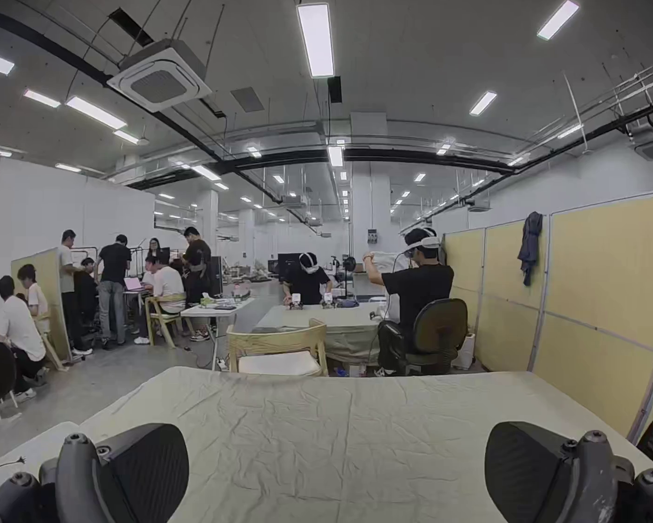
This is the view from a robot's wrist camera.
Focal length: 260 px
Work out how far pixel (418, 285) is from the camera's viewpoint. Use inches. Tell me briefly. Relative to the camera, pixel (418, 285) sits at a depth of 68.8in.
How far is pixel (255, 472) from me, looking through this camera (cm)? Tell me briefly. From where the picture was taken, pixel (255, 472) is about 54.8cm away.
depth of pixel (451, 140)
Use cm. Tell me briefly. The distance between the lens and pixel (451, 140) is 665.8cm.
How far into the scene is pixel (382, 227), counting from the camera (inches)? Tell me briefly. In camera coordinates, pixel (382, 227) has a depth of 264.2in.
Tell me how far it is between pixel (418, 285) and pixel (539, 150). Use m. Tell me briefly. Straight-line distance, pixel (418, 285) to pixel (539, 150): 7.136m.
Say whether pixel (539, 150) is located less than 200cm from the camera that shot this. nope
